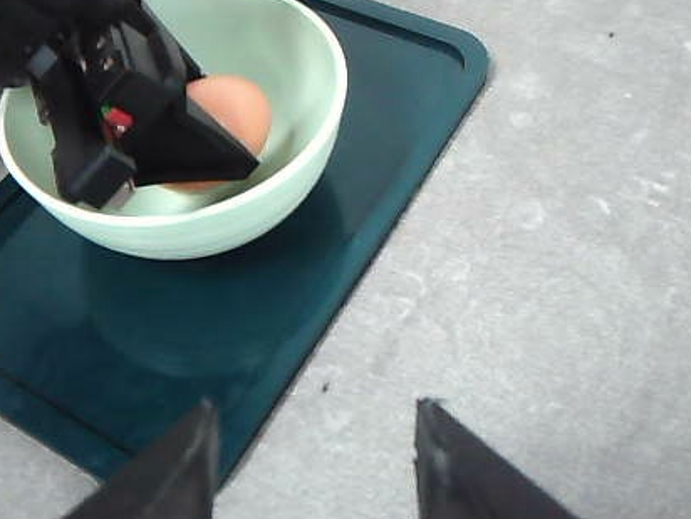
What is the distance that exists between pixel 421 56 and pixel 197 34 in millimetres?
117

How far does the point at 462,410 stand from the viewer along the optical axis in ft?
0.92

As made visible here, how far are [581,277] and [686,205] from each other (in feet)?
0.20

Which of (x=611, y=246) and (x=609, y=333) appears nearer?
(x=609, y=333)

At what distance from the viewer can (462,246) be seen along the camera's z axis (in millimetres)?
321

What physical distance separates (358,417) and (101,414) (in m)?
0.09

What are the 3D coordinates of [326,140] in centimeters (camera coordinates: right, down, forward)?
(-0.7, -4.3, 27.0)

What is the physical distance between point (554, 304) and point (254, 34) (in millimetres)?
167

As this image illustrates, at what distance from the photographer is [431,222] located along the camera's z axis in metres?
0.33

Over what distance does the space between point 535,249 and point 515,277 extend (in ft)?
0.06

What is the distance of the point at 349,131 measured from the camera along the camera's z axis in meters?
0.35

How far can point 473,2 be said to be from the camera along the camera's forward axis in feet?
1.34

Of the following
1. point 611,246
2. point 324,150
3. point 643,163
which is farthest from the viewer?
point 643,163

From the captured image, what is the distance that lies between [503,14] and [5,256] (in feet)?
0.90

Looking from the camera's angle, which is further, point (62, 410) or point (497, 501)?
point (62, 410)

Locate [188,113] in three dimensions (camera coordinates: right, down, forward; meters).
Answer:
(-0.053, -0.050, 0.255)

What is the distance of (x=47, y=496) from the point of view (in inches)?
10.39

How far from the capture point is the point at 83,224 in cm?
25.6

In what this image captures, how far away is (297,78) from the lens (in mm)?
313

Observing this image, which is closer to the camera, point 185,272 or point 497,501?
point 497,501

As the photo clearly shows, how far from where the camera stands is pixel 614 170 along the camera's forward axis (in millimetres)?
343

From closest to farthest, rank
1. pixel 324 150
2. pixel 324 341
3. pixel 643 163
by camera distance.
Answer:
pixel 324 150
pixel 324 341
pixel 643 163

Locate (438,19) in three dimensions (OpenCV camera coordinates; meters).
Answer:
(0.049, -0.127, 0.401)
